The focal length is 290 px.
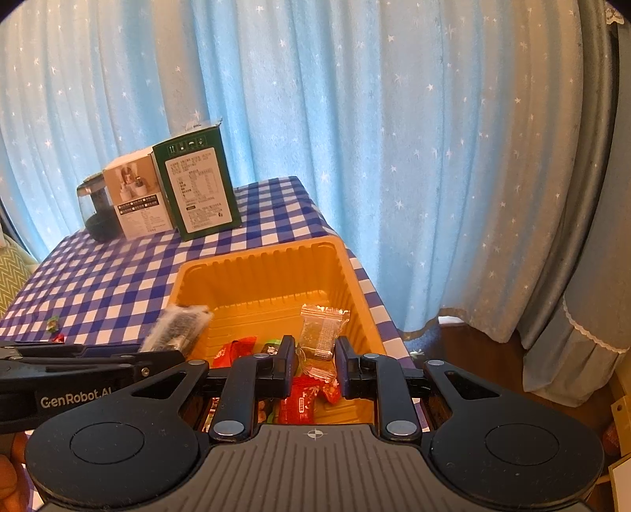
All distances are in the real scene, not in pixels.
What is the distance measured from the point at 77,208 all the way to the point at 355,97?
111.6cm

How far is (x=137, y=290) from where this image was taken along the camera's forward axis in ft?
1.446

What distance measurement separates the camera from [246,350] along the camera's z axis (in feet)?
1.019

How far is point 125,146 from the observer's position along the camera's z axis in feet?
2.475

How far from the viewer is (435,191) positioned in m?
0.795

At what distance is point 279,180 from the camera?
30.48 inches

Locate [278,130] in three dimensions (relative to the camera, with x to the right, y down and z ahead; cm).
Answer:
(-9.6, -37.9, 72.0)

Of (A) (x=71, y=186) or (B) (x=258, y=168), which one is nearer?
(B) (x=258, y=168)

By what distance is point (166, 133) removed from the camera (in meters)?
0.803

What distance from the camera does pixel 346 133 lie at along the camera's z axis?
0.752m

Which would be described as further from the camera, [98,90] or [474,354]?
[474,354]

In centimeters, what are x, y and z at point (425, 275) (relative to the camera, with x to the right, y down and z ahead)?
(38.7, 0.9, 97.9)

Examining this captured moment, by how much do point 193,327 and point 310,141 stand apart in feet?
2.316

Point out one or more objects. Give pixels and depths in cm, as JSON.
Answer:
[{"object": "tan snack", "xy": [322, 331], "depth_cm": 15.1}, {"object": "dark packet", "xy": [177, 324], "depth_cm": 19.2}]

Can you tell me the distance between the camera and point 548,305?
0.890 meters

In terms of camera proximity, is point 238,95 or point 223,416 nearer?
point 223,416

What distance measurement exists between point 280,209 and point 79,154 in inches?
34.34

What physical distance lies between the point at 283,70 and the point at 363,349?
0.691m
